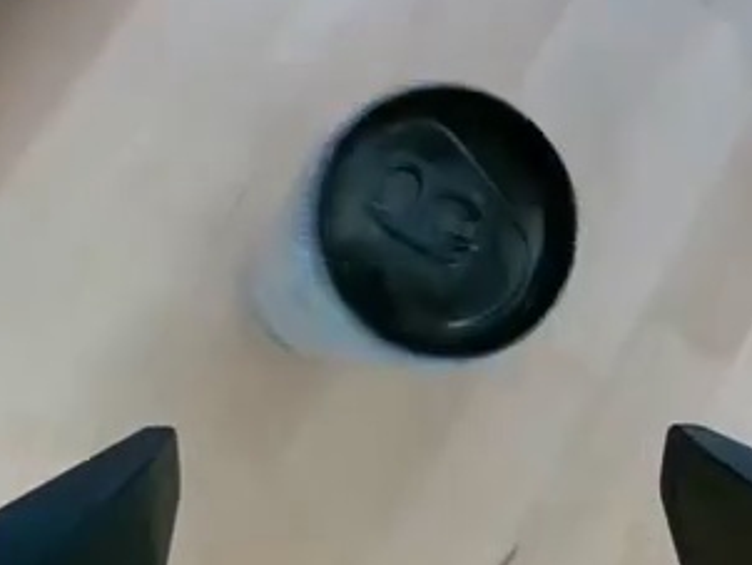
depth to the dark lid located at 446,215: 157mm
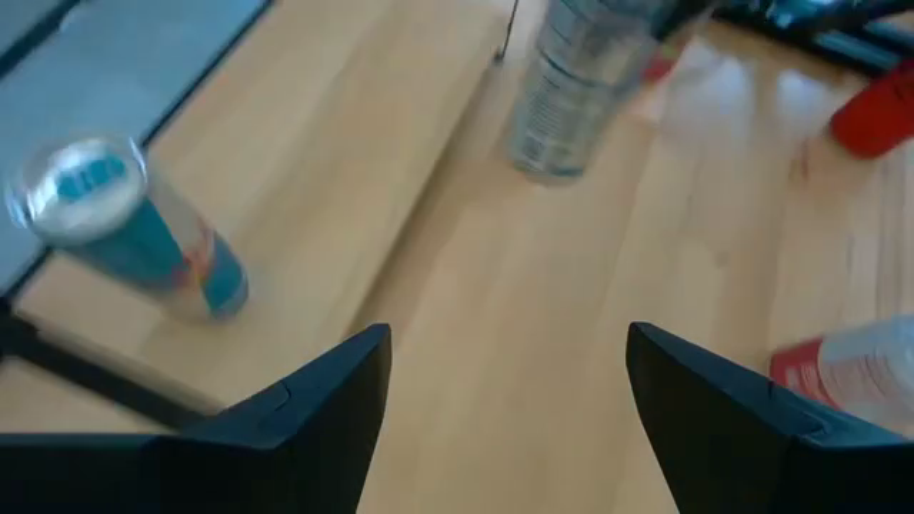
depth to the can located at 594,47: 180mm
